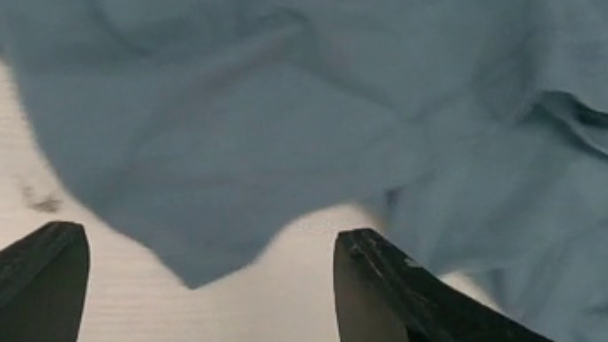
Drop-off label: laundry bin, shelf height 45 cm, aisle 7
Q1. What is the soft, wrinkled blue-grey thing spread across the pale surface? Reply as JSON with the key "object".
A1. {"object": "cloth"}

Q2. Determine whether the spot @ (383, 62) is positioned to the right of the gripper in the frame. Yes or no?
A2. yes

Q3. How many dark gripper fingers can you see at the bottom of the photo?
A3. Two fingers

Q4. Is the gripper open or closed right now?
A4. The gripper is open.

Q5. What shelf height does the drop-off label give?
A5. The label gives a shelf height of 45 cm.

